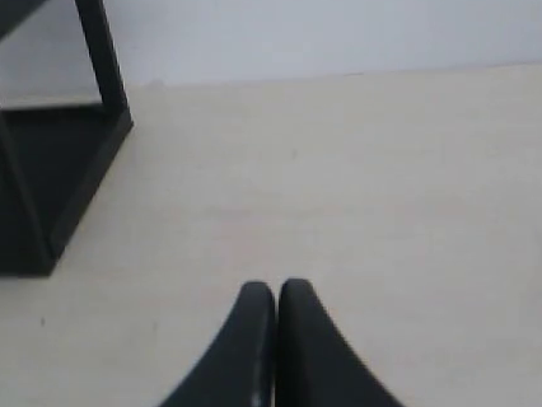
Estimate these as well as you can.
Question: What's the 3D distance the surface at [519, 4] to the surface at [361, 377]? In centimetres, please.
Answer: 62.9

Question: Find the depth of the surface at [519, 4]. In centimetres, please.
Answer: 62.2

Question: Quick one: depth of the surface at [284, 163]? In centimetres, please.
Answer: 55.5

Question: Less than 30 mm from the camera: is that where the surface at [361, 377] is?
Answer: no

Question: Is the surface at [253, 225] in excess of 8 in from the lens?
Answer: yes

